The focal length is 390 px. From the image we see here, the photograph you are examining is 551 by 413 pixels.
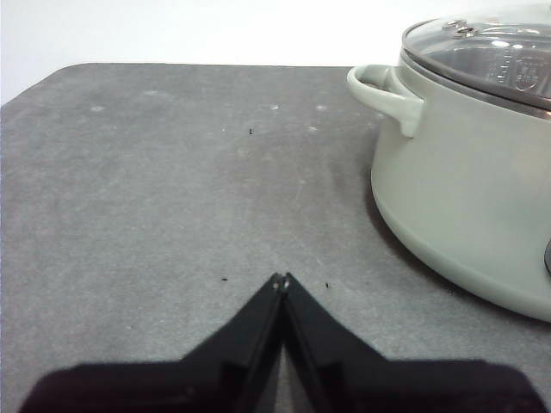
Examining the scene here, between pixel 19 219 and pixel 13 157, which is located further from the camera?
pixel 13 157

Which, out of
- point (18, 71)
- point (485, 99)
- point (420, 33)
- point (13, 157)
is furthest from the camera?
point (18, 71)

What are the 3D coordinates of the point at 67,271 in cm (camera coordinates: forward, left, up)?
(27.9, 15.2, -4.6)

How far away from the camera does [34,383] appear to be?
212mm

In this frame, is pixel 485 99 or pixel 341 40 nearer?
pixel 485 99

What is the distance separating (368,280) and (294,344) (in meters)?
0.186

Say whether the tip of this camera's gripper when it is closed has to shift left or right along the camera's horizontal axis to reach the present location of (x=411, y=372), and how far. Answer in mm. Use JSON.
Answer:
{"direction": "right", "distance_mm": 18}

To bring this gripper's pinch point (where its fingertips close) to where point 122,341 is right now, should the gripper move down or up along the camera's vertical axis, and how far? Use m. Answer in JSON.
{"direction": "down", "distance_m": 0.053}

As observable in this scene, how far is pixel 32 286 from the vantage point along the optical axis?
26.8 centimetres

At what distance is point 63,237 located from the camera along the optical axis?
12.22 inches

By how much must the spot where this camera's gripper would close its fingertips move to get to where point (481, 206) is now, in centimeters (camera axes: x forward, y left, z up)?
(8.2, -10.9, 2.7)

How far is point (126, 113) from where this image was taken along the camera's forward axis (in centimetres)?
51.7

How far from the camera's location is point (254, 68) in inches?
27.13

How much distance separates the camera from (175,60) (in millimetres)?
717

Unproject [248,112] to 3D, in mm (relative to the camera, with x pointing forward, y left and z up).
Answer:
(525, 45, 127)

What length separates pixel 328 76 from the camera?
653 millimetres

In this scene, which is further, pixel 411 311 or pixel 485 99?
pixel 411 311

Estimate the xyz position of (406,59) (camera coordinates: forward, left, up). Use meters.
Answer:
(0.254, -0.081, 0.095)

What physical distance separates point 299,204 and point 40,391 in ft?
0.993

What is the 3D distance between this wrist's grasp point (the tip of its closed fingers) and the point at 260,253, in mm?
166

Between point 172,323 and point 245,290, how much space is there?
51 millimetres

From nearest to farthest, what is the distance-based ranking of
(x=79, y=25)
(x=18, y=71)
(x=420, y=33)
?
(x=420, y=33)
(x=79, y=25)
(x=18, y=71)

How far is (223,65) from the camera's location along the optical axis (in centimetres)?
69.8

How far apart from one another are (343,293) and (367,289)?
17 mm

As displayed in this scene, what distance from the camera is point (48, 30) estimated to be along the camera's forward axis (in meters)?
0.689

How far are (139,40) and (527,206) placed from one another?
0.691 m

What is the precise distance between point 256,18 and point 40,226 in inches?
20.27
